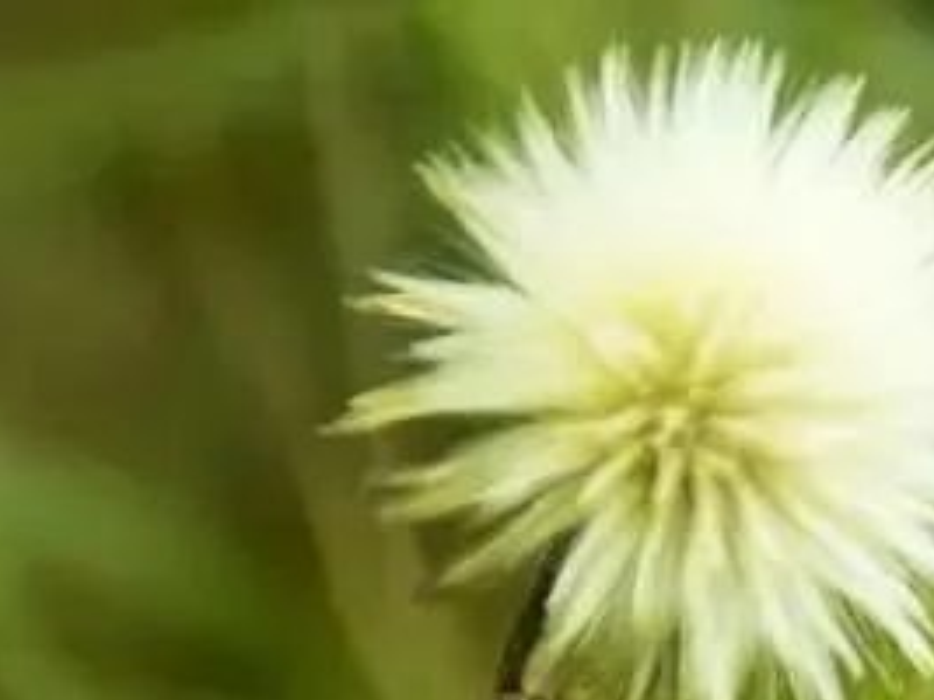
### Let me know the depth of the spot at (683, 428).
9.1 inches

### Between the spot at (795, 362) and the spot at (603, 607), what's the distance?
0.6 inches

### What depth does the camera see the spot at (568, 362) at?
9.2 inches

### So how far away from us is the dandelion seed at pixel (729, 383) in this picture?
9.2 inches

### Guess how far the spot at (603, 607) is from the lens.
9.1 inches

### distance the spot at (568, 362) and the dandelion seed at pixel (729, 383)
0.3 inches

